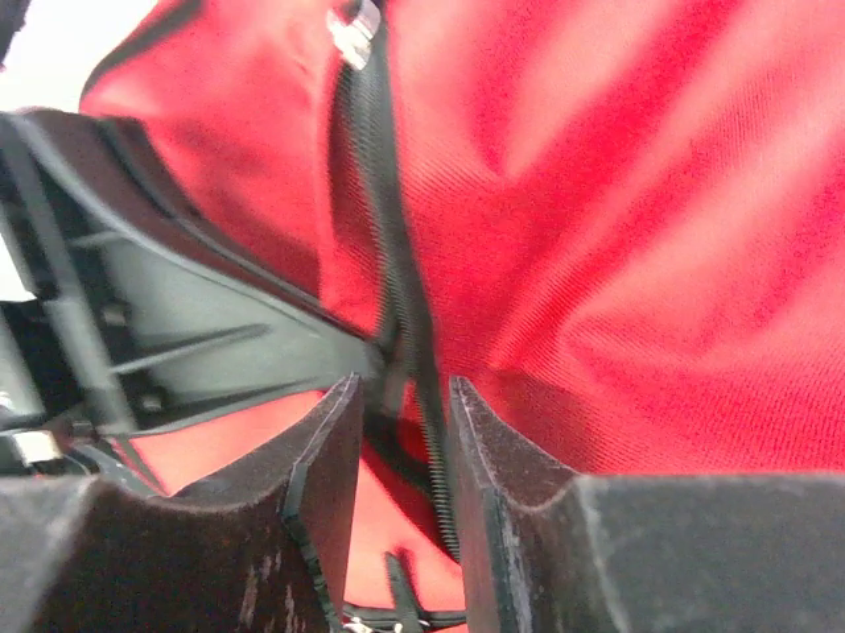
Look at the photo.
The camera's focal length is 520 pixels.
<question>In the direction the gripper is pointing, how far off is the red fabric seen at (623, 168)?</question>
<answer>4.9 centimetres</answer>
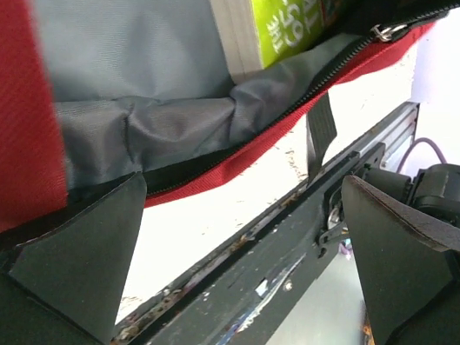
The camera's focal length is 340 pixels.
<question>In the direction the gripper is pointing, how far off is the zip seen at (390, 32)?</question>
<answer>7.7 centimetres</answer>
